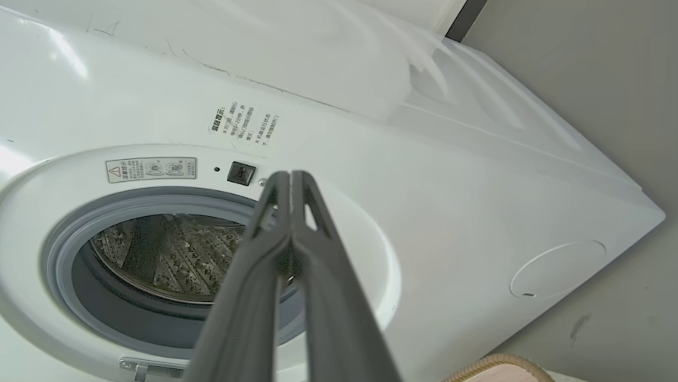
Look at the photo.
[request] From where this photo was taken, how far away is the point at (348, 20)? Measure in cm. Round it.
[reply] Looking through the camera, the point at (348, 20) is about 57 cm away.
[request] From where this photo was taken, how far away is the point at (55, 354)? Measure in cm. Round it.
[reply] Looking through the camera, the point at (55, 354) is about 49 cm away.
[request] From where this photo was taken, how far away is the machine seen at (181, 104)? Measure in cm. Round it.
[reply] Looking through the camera, the machine seen at (181, 104) is about 26 cm away.
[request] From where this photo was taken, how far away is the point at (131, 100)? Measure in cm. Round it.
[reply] Looking through the camera, the point at (131, 100) is about 25 cm away.
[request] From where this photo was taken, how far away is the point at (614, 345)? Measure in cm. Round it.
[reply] Looking through the camera, the point at (614, 345) is about 50 cm away.
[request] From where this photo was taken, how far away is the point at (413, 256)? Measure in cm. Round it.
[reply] Looking through the camera, the point at (413, 256) is about 43 cm away.
